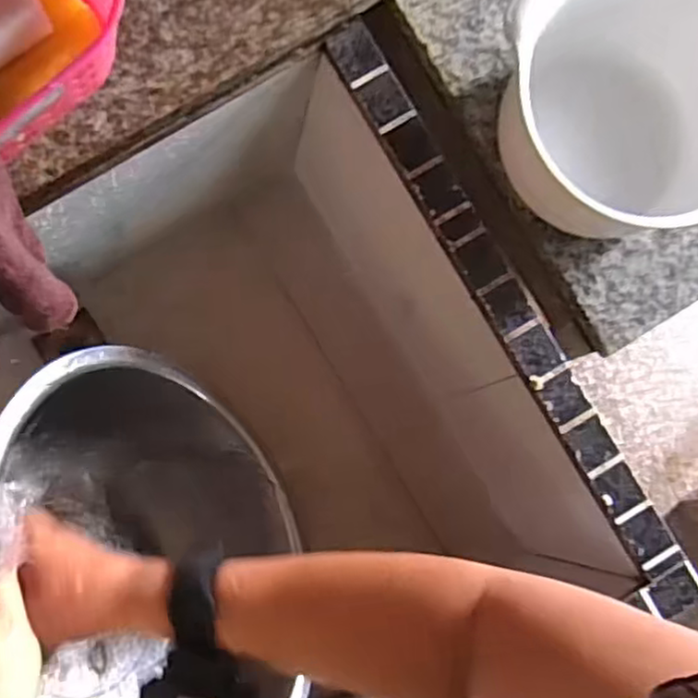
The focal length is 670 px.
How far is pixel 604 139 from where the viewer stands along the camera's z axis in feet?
1.809

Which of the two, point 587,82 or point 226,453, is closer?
point 587,82

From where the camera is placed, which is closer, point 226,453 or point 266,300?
point 226,453

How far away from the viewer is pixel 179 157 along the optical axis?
0.577 meters

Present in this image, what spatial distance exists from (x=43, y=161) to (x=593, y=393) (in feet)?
3.931

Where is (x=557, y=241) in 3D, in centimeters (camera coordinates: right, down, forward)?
(15.2, -7.5, 56.3)

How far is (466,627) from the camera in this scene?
0.302 m

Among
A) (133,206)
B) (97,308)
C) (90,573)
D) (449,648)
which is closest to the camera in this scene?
(449,648)

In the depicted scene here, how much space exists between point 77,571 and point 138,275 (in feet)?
1.174

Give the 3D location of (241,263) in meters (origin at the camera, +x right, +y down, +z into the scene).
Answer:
(-0.114, -0.082, 0.693)

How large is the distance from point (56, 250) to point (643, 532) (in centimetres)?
52.1

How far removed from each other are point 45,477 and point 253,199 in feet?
1.096

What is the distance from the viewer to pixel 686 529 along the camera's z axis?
138.3 centimetres

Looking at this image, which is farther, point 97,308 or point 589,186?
point 97,308

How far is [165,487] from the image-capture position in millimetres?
633

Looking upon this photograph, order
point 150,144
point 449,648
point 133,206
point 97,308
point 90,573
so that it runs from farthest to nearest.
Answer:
point 97,308 > point 133,206 > point 150,144 > point 90,573 > point 449,648

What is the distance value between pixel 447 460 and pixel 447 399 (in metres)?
0.061

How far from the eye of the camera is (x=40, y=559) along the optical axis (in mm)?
376

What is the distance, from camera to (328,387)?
713mm

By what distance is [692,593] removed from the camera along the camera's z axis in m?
0.535

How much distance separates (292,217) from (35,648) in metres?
0.484

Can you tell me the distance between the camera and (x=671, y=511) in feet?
4.584

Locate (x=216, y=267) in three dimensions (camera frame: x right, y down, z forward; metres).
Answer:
(-0.138, -0.078, 0.688)
